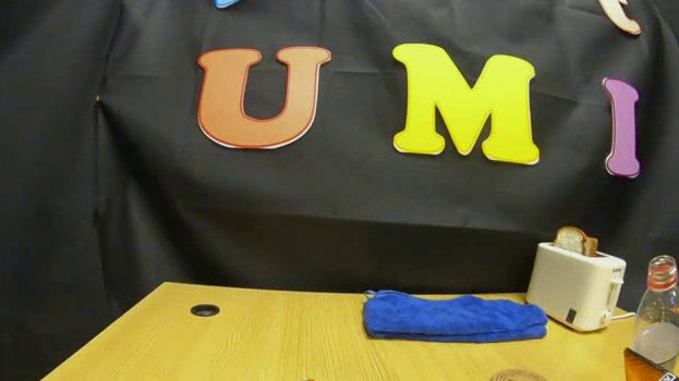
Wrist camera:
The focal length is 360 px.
[request] Report the depth value at the wooden table at pixel x=167, y=379. Report lengths in cm. No need to be exact. Answer in a sentence.
[reply] I'd say 32 centimetres.
[request] For this image, determine the depth of the blue cloth at pixel x=453, y=317. Report lengths in cm. No need to be exact. Tell me briefly.
[reply] 55 centimetres, roughly.
[request] what depth is the white toaster at pixel x=576, y=284 at
Report lengths in cm. No need to be exact. Answer in a sentence.
[reply] That's 55 centimetres.
[request] In the actual world, the white toaster at pixel x=576, y=284 is how far from the point at x=286, y=115 (cm)? No need to be exact. Tell me briefly.
[reply] Around 73 centimetres, point to point.
[request] Find the distance between the point at x=82, y=144 and the camera. Report lengths in cm. No need to be exact. Tell me briefly.
[reply] Around 65 centimetres.
[request] Who's closer to the camera, the point at x=9, y=334 or the point at x=93, y=35? Answer in a sentence.
[reply] The point at x=9, y=334 is nearer the lens.
[request] How much distance lies between the wooden table at pixel x=167, y=379 and the blue cloth at pixel x=453, y=317, point to point (cm)? No need to be exact. Tell me briefly.
[reply] Best guess: 47 centimetres.
